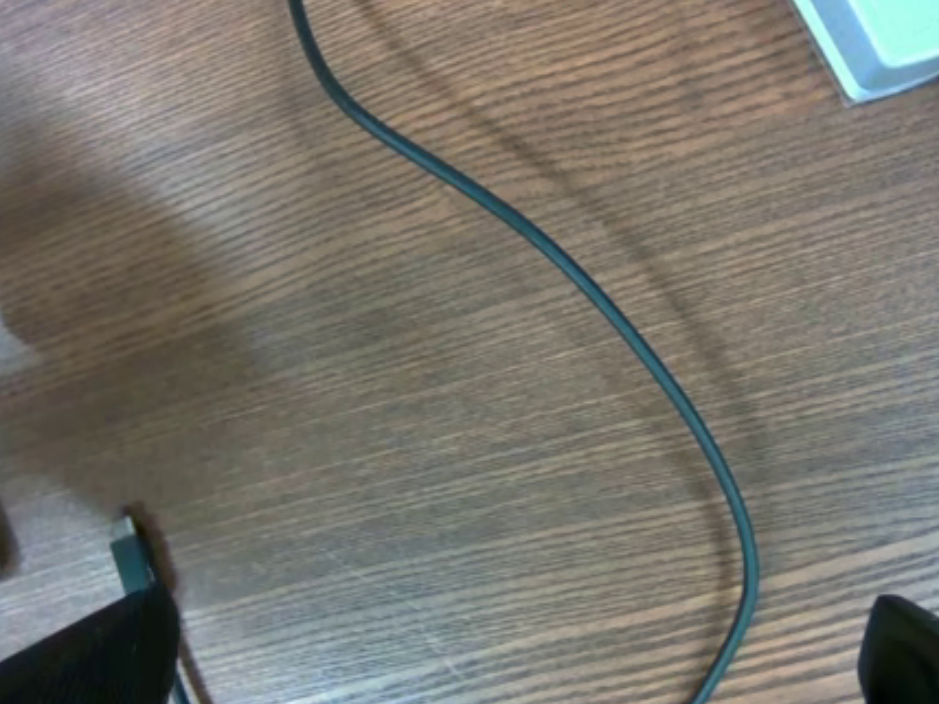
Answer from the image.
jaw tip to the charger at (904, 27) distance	6.4 in
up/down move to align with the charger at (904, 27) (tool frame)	2.9 in up
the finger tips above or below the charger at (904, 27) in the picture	below
